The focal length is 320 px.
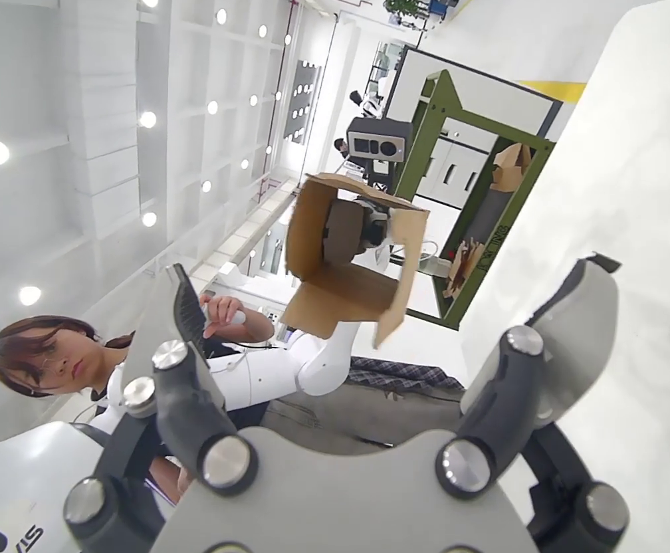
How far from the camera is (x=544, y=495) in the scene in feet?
0.235

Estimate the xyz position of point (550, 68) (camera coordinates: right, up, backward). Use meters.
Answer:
(1.041, 1.005, -1.299)

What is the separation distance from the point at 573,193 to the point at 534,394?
425 mm

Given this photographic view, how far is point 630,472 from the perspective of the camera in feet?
0.780

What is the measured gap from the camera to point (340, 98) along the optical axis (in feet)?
16.620

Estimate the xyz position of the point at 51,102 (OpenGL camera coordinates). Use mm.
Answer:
(-2873, 1735, -3052)

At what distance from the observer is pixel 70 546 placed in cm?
30.3

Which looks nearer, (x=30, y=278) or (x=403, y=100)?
(x=403, y=100)

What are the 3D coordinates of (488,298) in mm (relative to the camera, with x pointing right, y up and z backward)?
(273, -39, -542)

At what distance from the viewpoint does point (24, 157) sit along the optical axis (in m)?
3.044

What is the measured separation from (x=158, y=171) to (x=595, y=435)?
16.458ft

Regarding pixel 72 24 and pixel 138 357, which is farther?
pixel 72 24

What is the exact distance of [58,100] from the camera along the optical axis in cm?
310.8

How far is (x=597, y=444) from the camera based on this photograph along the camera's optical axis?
0.276 m

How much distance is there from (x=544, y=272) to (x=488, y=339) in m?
0.161

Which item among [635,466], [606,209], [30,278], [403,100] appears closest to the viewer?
[635,466]

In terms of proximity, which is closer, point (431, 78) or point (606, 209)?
point (606, 209)

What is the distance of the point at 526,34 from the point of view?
1.560 metres

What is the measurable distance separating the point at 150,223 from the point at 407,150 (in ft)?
16.332

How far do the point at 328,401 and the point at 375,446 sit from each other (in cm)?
14.3

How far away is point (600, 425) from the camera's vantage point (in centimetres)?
27.8

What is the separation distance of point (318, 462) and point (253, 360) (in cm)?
55.5

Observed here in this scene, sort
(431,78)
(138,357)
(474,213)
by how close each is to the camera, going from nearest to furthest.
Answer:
1. (138,357)
2. (431,78)
3. (474,213)
